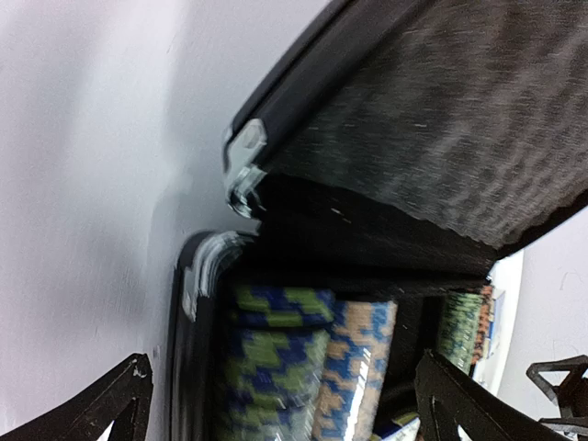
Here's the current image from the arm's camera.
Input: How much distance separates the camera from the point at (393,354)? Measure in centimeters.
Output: 19.7 centimeters.
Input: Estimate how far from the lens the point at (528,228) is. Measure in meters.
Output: 0.236 meters.
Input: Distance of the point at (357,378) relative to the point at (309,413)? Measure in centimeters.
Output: 2.9 centimeters.
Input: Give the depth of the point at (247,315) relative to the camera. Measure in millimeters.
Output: 93 millimeters.
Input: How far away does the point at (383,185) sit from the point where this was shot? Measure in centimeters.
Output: 11.9 centimeters.
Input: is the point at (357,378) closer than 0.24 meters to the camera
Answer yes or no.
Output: Yes.
